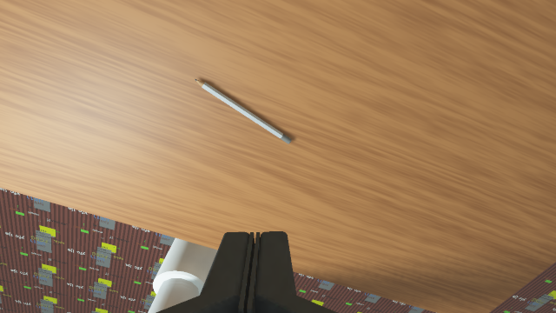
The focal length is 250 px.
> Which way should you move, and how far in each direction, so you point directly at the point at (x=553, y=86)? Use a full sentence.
For the TCP to aim directly at the point at (x=553, y=86), the required in-plane correction is 30.7 centimetres to the right and 1.7 centimetres up.
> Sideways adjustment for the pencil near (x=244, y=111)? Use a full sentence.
The left/right gap between the gripper fingers and the pencil near (x=244, y=111) measures 3.3 centimetres to the left.
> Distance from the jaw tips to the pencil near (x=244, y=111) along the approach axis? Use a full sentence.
To be level with the pencil near (x=244, y=111), the gripper must still advance 21.7 centimetres.
